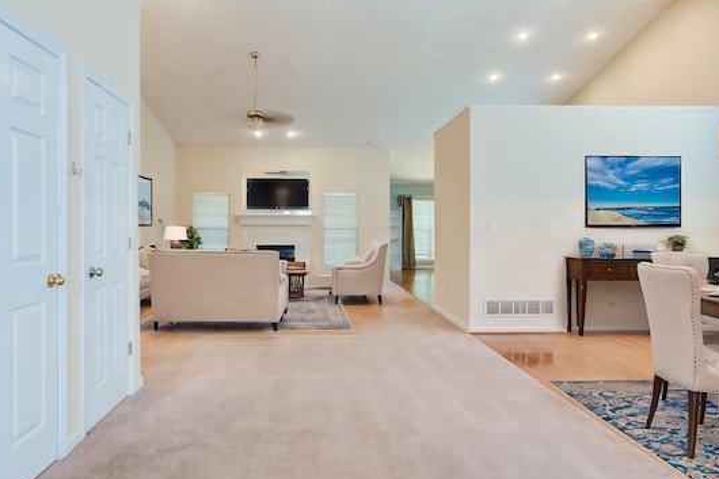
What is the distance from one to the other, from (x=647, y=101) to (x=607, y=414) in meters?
5.38

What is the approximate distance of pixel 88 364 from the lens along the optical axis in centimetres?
250

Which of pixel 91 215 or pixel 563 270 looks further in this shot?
pixel 563 270

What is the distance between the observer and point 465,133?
207 inches

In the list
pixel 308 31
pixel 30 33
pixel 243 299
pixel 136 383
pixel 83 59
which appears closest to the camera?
pixel 30 33

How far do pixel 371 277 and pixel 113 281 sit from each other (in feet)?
15.0

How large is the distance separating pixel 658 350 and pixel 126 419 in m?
3.14

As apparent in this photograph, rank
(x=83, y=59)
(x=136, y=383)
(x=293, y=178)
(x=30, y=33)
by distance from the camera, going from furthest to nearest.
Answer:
(x=293, y=178) > (x=136, y=383) > (x=83, y=59) > (x=30, y=33)

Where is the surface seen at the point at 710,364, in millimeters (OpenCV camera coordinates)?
(1821, 649, 2476)

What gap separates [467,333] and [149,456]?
3672 mm

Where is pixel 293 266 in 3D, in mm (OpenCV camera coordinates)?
(-1129, 459, 7641)

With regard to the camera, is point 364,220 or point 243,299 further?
point 364,220

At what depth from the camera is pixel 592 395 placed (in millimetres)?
3300

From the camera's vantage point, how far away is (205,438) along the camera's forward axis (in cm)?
246

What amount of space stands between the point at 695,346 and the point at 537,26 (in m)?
5.01

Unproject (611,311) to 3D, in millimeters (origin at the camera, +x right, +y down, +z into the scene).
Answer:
(2882, 824, 5391)

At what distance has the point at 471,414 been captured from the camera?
9.47ft

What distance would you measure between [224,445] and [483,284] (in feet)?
11.7

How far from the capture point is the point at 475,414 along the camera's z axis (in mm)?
2889

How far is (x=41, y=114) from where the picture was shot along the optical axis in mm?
2045

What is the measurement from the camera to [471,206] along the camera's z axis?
16.9 feet

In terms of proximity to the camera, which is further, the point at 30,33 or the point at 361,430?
the point at 361,430

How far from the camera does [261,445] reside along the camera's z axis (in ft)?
7.86
